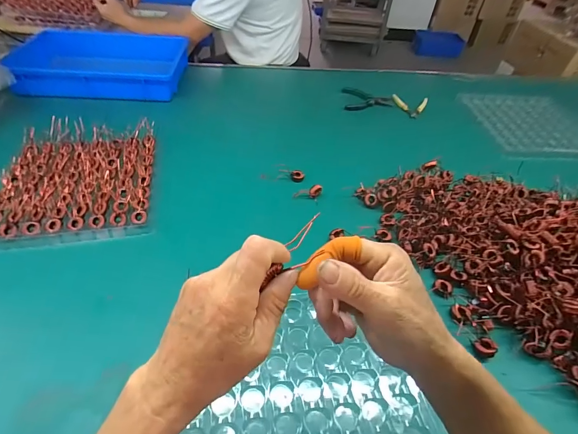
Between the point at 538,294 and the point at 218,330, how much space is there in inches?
17.40

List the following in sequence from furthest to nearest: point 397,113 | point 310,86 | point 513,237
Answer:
point 310,86
point 397,113
point 513,237

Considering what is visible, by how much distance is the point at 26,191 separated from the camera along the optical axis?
59.1 centimetres

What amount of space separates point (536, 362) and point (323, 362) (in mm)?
279

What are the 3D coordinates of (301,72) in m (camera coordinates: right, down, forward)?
(0.036, -0.447, 1.052)

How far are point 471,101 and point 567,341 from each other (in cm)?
74.9

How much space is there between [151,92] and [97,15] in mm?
523

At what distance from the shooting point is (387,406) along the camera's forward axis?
0.393 meters

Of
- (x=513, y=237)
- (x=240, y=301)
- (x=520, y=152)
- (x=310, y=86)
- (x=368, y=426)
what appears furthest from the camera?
(x=310, y=86)

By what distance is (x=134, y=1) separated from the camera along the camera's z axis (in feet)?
3.964

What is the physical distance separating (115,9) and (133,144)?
28.38 inches

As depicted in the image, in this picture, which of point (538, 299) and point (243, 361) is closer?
point (243, 361)

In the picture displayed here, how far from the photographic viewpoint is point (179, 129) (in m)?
0.921

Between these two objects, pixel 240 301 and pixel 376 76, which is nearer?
pixel 240 301

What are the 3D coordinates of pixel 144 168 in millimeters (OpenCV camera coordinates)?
(-288, -96, 663)

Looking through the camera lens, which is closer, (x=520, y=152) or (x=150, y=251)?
(x=150, y=251)

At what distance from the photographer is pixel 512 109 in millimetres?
967

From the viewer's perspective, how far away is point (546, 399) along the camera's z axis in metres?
0.423

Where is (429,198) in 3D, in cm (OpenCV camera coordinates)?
(24.9, -3.4, 61.8)

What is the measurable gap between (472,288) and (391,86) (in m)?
0.717

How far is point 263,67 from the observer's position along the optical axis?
116.3cm

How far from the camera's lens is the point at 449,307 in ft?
1.633

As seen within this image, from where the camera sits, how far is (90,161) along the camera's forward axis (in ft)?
2.166
